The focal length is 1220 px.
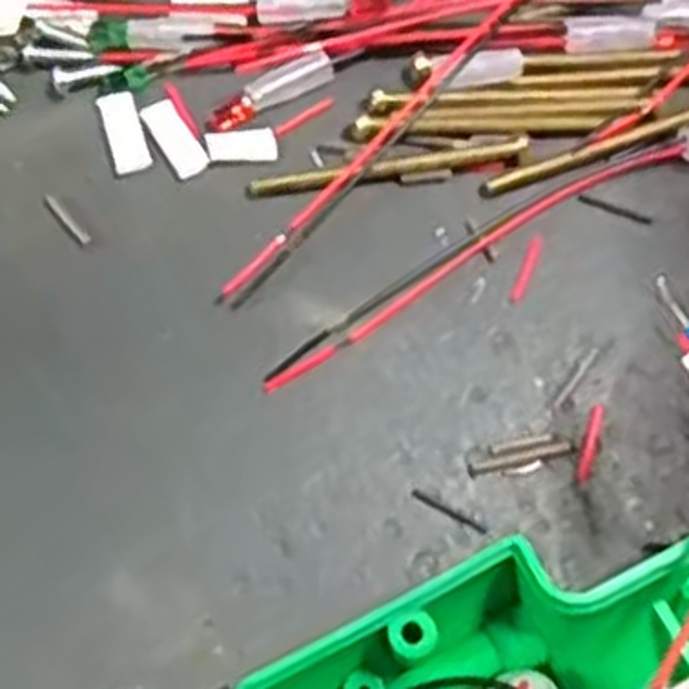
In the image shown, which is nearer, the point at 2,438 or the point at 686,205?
the point at 2,438

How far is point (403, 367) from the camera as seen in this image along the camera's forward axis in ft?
0.76

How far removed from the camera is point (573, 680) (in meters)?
0.20

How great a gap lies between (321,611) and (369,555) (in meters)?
0.01

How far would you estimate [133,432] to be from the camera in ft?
0.74

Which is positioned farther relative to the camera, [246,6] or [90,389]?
[246,6]

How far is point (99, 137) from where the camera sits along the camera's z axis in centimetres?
24.7

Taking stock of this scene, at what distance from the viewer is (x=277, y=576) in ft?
0.72

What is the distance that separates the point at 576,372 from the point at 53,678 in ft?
0.36

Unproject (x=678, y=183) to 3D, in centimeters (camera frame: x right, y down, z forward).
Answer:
(6.8, -3.3, 25.2)

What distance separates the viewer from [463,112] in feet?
0.82

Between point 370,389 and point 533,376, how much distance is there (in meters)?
0.03

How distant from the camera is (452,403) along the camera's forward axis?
23.1cm

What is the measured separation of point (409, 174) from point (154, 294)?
58 mm

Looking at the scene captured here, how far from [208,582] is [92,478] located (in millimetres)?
29

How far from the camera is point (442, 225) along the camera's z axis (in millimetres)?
245

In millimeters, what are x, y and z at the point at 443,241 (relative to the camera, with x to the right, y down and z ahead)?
(20, -21, 243)

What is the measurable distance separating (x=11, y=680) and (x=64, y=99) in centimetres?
11.5

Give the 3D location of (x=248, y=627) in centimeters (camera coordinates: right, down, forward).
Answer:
(-1.7, 4.9, 21.4)

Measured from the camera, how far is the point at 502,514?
225 mm

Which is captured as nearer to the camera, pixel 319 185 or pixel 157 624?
pixel 157 624
